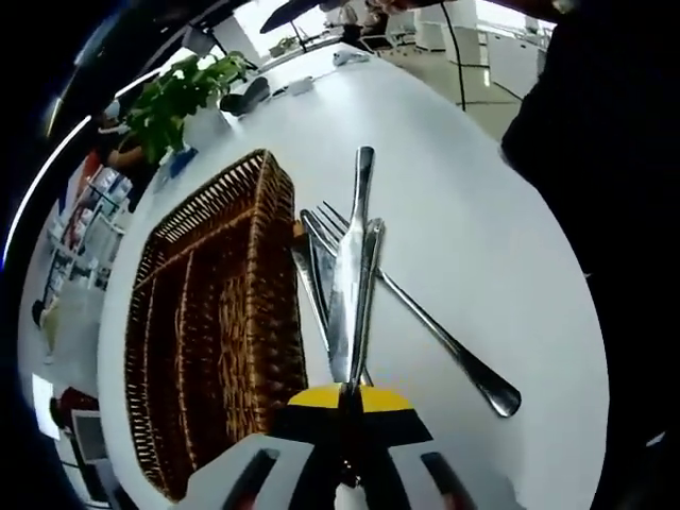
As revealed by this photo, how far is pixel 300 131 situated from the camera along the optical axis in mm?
288

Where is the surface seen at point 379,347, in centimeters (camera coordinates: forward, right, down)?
(14.0, 1.7, 4.7)

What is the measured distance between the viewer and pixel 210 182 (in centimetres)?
20.6

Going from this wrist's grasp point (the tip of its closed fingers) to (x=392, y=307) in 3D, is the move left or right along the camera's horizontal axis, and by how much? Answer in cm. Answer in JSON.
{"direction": "right", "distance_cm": 2.9}

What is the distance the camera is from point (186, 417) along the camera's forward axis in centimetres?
10.4

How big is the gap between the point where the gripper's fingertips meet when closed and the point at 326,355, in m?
0.03

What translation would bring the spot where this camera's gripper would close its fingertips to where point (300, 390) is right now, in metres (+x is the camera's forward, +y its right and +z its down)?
(0.004, -0.031, 0.024)

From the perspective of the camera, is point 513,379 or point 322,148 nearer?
point 513,379

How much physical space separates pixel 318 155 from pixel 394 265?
6.86 inches

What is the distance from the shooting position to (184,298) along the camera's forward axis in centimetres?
14.5

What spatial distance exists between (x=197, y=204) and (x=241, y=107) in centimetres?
43.2

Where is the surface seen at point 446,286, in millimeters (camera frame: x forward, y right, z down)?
(140, 62, 8)

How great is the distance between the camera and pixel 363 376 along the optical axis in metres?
0.13

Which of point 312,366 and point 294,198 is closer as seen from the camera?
point 312,366

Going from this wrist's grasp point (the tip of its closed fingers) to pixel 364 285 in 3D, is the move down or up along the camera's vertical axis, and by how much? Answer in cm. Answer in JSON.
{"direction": "up", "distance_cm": 4.3}

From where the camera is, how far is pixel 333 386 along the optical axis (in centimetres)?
10.0

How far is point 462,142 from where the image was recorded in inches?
7.34

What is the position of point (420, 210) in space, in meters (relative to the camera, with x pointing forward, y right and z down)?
(0.168, 0.053, -0.051)

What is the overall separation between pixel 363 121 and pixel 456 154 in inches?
5.44

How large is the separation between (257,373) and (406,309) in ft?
0.32

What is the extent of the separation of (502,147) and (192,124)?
2.211 ft

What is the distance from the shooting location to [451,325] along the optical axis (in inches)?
5.10

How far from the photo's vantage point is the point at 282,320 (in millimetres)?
138

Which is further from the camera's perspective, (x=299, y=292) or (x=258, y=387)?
(x=299, y=292)

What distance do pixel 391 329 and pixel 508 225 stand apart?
12.0 cm

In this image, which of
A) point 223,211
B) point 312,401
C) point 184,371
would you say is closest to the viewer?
point 312,401

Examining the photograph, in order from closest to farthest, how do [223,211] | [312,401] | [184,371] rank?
[312,401], [184,371], [223,211]
